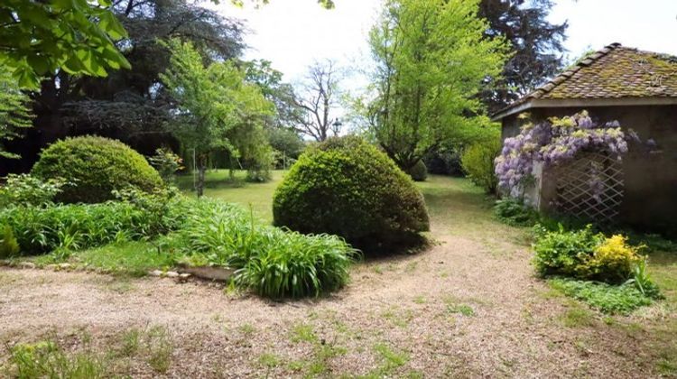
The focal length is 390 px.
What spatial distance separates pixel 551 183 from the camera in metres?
7.70

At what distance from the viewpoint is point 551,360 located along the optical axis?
266 centimetres

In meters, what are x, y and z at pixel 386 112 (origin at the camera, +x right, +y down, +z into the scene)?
(1.59, -2.55, 12.74)

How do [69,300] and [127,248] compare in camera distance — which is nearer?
[69,300]

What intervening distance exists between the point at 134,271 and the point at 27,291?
0.97 m

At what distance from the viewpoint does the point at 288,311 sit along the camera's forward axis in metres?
3.44

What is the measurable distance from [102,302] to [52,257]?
2.02 metres

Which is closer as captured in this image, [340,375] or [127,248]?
[340,375]

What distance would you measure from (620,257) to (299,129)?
2876cm

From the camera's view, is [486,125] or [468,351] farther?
[486,125]

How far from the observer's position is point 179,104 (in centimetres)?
1465

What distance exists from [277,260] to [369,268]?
1524mm

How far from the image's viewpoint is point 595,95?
7070mm

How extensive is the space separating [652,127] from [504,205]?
3077 mm

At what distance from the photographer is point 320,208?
5742mm

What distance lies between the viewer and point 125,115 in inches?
592

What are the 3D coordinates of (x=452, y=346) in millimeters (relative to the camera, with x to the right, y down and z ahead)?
(830, 1145, 2809)

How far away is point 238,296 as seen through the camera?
383 cm

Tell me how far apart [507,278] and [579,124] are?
3.99 m

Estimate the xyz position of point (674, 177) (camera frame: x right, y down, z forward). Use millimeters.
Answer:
(6397, -232, 7348)

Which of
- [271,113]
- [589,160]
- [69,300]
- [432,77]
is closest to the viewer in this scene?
[69,300]

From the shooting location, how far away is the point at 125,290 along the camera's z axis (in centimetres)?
397

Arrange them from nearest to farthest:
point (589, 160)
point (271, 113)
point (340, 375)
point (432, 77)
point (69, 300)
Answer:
1. point (340, 375)
2. point (69, 300)
3. point (589, 160)
4. point (432, 77)
5. point (271, 113)
